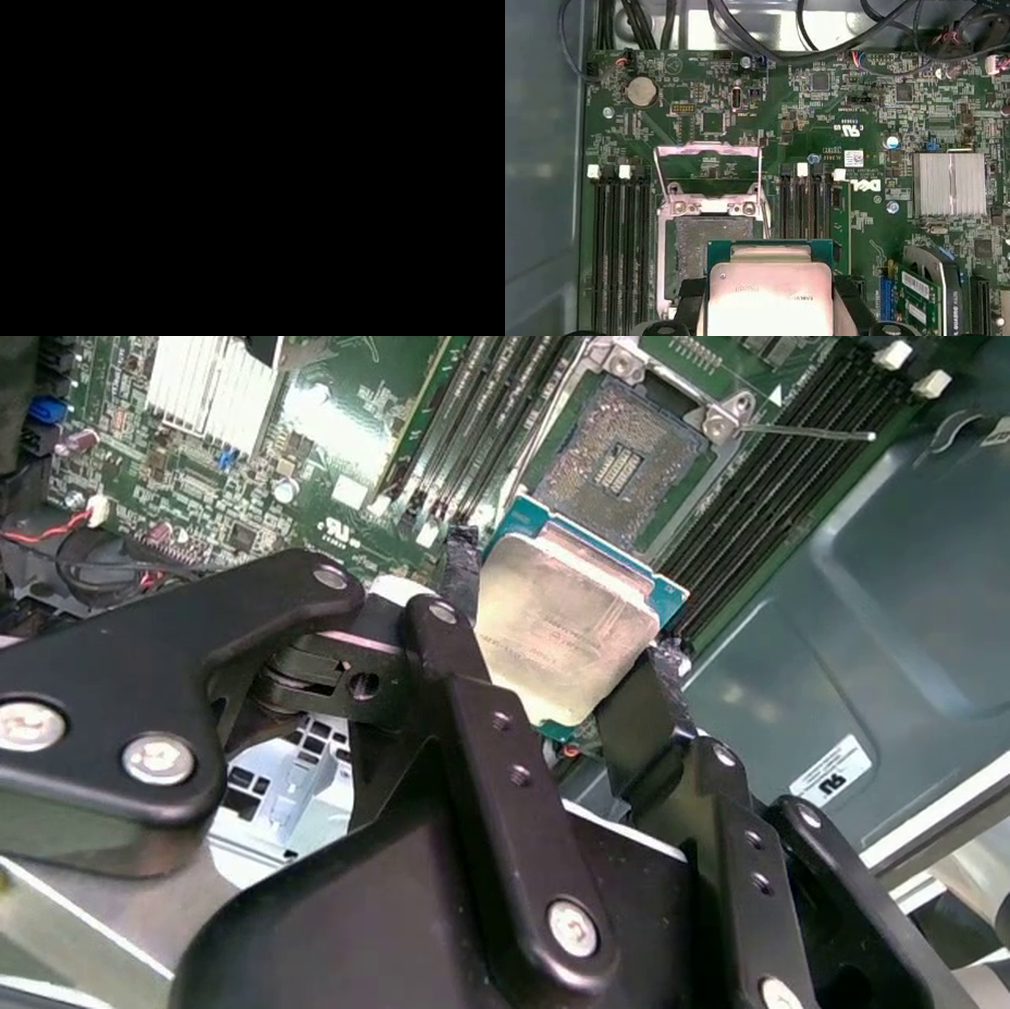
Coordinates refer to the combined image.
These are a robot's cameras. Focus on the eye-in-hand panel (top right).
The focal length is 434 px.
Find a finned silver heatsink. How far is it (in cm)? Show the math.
Location: (950, 185)
Opposite edges: (915, 184), (985, 184)
Span in pixels = 985 - 915 = 70 px
Real span ≈ 4.7 cm
Distance = focal length · real span / span in pixels = 434 · 4.7 / 70 = 29.1 cm
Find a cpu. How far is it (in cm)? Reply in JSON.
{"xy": [763, 308], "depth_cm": 14.0}
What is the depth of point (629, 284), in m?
0.284
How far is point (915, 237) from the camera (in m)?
0.290
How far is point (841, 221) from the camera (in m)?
0.288
